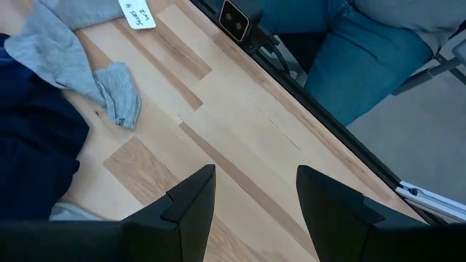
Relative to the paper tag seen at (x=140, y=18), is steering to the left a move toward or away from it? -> toward
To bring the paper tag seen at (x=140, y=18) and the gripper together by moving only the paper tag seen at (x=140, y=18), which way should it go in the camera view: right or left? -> right
